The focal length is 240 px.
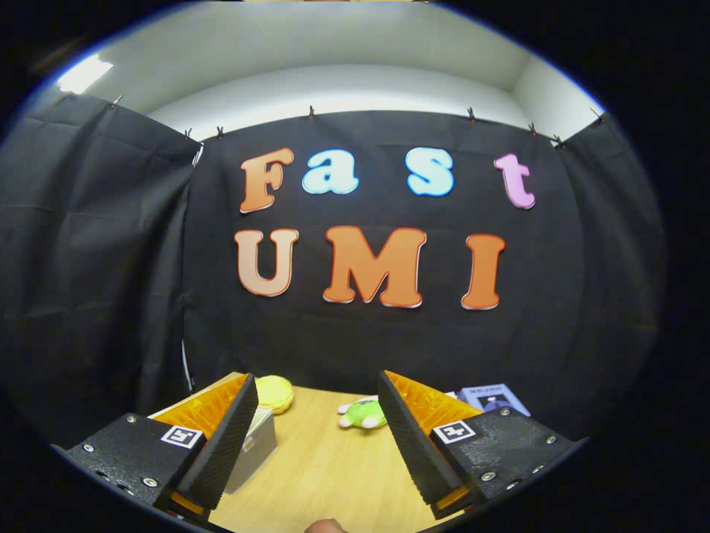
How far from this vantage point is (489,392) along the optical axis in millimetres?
577

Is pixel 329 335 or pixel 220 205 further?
pixel 220 205

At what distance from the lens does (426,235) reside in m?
0.862

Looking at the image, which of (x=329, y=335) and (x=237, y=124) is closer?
(x=329, y=335)

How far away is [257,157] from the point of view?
102.7 centimetres

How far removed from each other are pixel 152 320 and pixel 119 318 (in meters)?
0.181

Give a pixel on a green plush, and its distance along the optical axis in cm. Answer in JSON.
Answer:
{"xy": [364, 414], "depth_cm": 52.5}

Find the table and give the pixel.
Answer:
(325,474)

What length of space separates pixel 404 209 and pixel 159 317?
116.3 cm

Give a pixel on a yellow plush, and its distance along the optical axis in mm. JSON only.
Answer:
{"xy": [274, 392], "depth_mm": 587}

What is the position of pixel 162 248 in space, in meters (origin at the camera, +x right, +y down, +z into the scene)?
(-0.904, -0.113, 0.885)

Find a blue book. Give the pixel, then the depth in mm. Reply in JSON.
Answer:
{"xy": [493, 398], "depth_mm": 535}

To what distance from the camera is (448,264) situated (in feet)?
2.755

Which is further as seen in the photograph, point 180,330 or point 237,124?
point 237,124

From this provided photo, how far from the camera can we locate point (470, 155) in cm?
85.3

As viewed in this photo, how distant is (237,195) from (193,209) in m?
0.298

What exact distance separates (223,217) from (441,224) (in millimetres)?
966

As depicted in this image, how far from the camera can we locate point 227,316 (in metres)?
0.975

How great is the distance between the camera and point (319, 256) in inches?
36.28

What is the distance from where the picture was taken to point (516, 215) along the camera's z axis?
804 millimetres

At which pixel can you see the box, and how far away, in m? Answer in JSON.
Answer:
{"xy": [253, 443], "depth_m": 0.303}

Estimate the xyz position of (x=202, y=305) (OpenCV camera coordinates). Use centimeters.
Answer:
(-73.4, 21.4, 99.5)
